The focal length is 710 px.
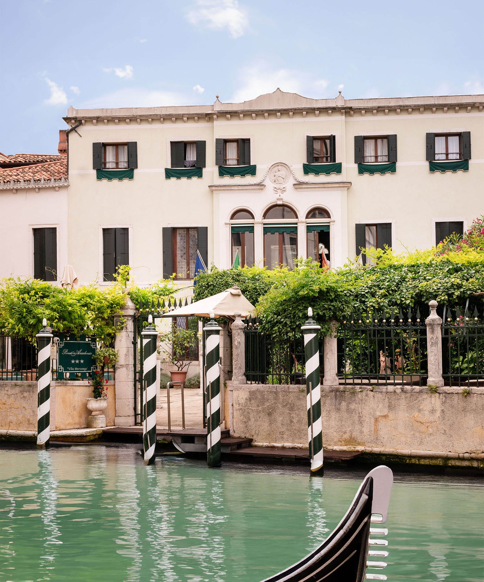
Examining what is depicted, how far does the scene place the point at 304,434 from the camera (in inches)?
424

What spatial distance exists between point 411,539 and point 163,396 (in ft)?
41.9

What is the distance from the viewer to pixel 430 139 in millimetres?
22531

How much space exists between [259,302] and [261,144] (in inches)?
470

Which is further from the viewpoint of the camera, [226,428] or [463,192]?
[463,192]

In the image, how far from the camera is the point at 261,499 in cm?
824

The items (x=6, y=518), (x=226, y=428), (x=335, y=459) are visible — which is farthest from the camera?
(x=226, y=428)

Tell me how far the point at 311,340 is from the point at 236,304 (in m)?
2.92

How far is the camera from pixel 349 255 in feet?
74.9

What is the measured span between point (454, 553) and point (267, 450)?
16.0 ft

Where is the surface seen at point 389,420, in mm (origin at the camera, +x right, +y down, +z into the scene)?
(2109, 1851, 10102)

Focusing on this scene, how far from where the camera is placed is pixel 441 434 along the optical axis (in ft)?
32.0

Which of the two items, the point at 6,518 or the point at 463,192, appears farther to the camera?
the point at 463,192

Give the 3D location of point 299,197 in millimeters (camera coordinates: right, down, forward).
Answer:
(1847, -3032, 22875)

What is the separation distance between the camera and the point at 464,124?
73.6ft

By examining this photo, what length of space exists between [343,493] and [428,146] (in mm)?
16430

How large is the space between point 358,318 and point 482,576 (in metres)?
5.44

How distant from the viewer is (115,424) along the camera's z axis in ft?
43.7

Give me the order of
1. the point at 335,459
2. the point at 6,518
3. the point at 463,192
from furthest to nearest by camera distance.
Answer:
the point at 463,192
the point at 335,459
the point at 6,518

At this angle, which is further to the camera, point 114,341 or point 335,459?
point 114,341

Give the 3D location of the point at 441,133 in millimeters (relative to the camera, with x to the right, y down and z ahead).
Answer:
(6359, -5038, 22531)

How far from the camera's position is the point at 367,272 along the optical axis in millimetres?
12453

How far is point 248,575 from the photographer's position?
5.50 m
